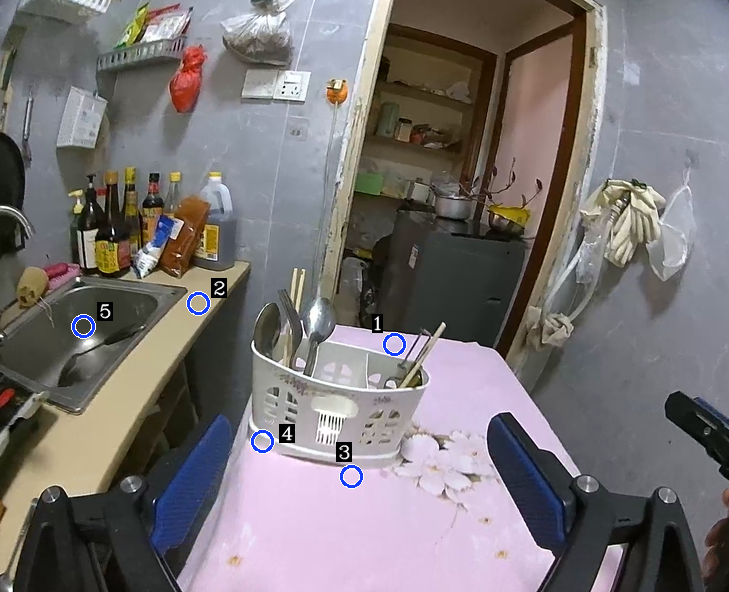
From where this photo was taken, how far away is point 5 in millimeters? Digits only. 579
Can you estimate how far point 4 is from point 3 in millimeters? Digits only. 112
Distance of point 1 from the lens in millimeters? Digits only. 612
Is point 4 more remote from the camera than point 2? No
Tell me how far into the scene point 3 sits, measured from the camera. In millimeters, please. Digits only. 333
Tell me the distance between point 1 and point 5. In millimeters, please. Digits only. 745
